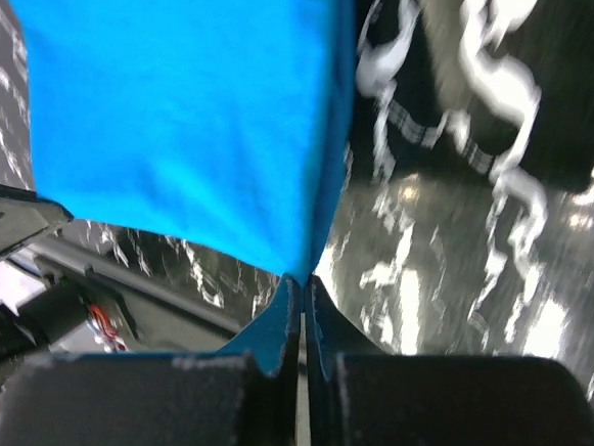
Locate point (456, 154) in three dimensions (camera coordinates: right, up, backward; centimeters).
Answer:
(6.1, 2.6, -15.1)

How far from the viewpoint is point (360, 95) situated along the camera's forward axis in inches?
6.39

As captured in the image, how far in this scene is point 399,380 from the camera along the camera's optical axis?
0.111 ft

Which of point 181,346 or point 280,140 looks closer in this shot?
point 280,140

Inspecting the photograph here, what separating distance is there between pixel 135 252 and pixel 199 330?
0.092 metres

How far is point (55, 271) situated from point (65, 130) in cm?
33.6

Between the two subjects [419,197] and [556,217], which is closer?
[556,217]

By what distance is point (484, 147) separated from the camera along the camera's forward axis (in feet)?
0.471

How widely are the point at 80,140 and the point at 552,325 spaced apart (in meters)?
0.269

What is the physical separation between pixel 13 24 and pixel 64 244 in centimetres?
25.1

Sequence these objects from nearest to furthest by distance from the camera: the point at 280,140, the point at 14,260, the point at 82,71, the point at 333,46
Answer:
the point at 333,46, the point at 280,140, the point at 82,71, the point at 14,260

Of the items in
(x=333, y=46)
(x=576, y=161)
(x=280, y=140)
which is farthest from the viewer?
(x=280, y=140)

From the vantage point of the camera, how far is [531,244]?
0.494 feet

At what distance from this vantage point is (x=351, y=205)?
193mm

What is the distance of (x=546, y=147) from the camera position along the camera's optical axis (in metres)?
0.132

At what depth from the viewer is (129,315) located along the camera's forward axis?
1.489ft

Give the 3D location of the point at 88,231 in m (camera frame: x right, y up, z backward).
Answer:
(-0.210, -0.009, -0.406)

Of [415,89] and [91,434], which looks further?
[415,89]

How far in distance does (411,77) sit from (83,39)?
186 millimetres

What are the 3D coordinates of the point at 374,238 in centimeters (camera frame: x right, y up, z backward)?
(3.8, -0.8, -19.5)

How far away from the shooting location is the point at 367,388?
0.129ft

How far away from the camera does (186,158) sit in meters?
0.215

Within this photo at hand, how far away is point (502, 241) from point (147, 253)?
0.288 meters
